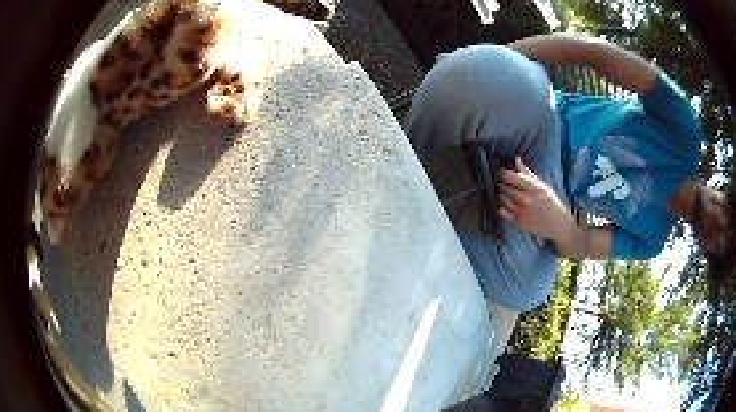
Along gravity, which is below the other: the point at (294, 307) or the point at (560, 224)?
The point at (294, 307)
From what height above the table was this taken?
12.9 centimetres
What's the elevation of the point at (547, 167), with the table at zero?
9.8 centimetres
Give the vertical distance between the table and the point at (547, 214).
11.0 centimetres
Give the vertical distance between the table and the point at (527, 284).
8.1 centimetres
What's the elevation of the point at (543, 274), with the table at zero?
11.3 centimetres
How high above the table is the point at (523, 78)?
9.5 centimetres
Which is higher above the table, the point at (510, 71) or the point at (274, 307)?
The point at (510, 71)
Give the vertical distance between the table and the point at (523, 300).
8.1 centimetres
